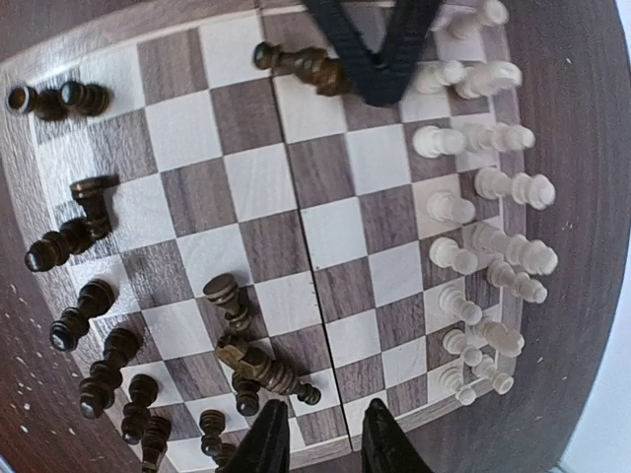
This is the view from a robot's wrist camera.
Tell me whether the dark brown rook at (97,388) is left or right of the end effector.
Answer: From what I can see, left.
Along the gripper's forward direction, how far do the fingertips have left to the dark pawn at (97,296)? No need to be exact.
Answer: 4 centimetres along the approach axis.
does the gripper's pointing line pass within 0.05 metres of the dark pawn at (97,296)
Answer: No
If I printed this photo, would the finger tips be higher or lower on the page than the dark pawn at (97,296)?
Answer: The finger tips are lower in the photo.
